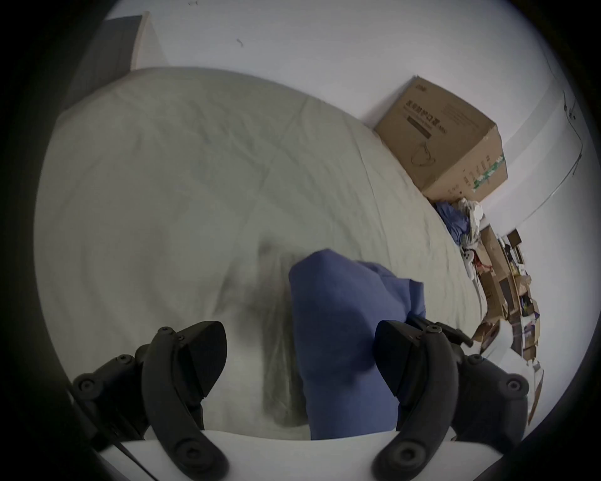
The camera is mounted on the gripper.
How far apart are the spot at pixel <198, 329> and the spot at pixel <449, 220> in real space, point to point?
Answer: Best guess: 89.7 centimetres.
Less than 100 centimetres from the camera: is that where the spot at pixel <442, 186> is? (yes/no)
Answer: yes
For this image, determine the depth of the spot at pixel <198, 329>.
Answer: The camera is 7.2 centimetres from the spot at pixel <198, 329>.
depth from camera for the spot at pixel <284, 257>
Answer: Roughly 18.5 centimetres.
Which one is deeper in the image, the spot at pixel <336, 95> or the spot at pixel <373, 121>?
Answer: The spot at pixel <373, 121> is further.
